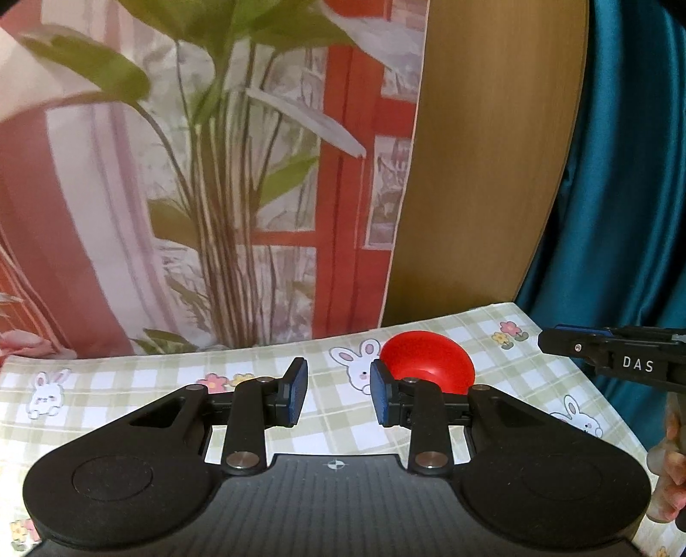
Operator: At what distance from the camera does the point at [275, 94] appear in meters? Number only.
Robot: 0.260
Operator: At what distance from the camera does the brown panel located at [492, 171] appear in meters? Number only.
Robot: 0.401
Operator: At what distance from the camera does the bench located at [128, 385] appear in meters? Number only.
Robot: 0.338
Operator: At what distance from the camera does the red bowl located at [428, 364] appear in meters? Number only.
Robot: 0.398
